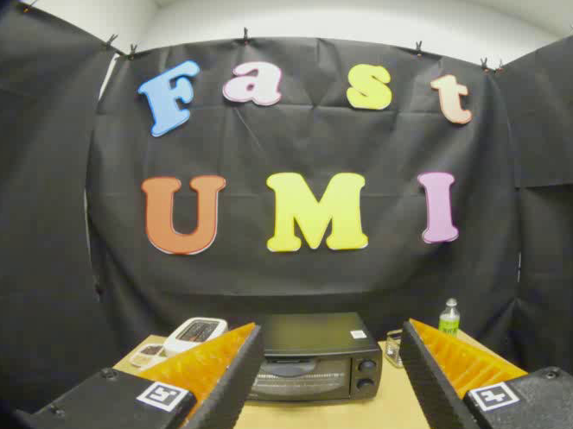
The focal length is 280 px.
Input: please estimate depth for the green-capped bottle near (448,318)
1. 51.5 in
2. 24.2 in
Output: 2.
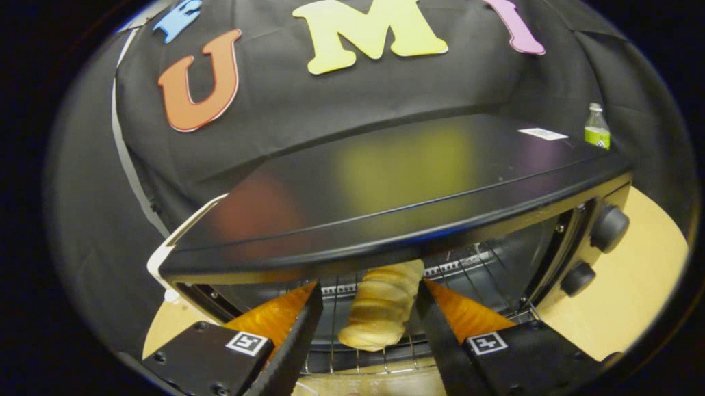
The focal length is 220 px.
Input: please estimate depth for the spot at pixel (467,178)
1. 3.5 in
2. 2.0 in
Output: 1.
